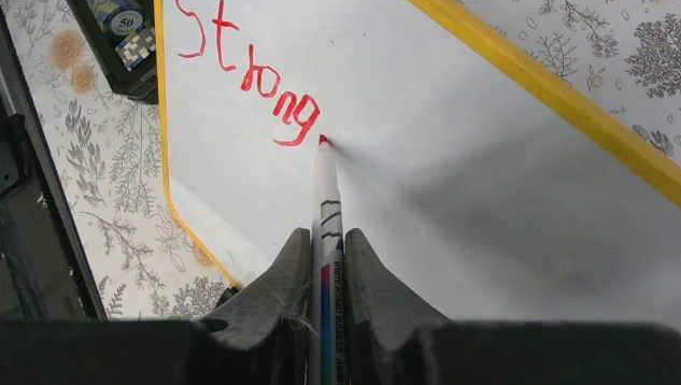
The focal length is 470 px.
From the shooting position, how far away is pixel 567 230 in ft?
0.447

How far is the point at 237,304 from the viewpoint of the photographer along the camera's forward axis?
8.6 centimetres

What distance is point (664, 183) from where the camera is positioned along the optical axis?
11.2 centimetres

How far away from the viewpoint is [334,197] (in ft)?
0.514

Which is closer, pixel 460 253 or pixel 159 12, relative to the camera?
pixel 460 253

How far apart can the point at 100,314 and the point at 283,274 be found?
38.5 centimetres

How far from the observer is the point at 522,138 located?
130mm

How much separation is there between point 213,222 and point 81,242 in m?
0.186

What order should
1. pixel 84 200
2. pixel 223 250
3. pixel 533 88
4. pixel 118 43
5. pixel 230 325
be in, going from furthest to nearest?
pixel 84 200
pixel 118 43
pixel 223 250
pixel 533 88
pixel 230 325

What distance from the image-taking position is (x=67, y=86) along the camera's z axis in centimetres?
44.6

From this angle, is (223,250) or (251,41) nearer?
(251,41)

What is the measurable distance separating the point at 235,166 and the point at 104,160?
234 mm

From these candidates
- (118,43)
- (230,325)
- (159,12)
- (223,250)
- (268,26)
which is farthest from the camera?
(118,43)

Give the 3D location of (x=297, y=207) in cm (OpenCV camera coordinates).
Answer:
(-2.2, 0.7, 23.4)

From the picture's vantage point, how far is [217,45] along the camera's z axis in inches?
8.26

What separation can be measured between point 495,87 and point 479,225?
0.164 ft

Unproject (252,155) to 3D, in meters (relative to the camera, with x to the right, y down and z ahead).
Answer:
(-0.046, -0.019, 0.239)

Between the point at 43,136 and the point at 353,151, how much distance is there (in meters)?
0.407

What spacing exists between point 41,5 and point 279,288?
520 millimetres

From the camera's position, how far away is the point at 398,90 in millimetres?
152

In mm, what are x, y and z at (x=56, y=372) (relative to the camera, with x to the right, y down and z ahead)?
(-19, 12, 31)

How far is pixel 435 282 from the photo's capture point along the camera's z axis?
0.622 feet
